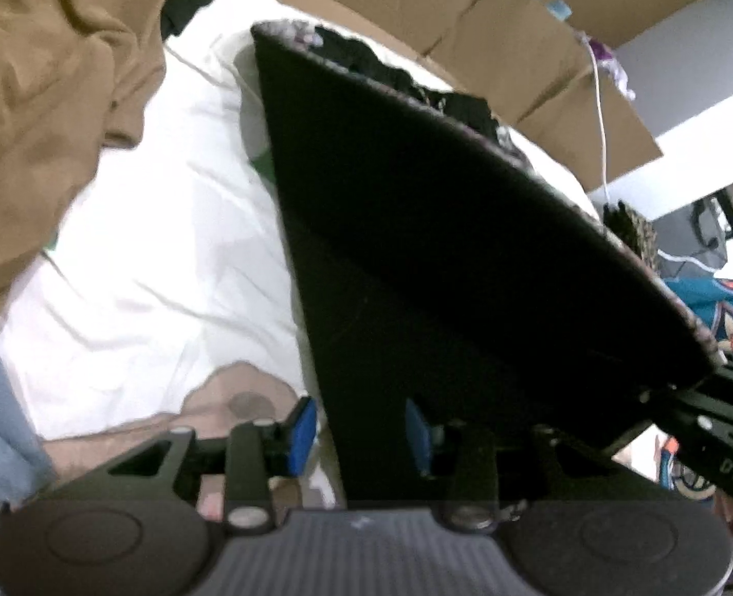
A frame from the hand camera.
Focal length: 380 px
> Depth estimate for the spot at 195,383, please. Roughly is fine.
Roughly 23cm.
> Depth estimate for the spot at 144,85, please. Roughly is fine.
Roughly 23cm.
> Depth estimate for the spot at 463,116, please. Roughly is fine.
Roughly 41cm.
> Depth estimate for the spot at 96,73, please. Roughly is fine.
Roughly 17cm.
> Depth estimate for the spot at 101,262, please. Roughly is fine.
Roughly 21cm.
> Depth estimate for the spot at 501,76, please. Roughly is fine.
Roughly 53cm.
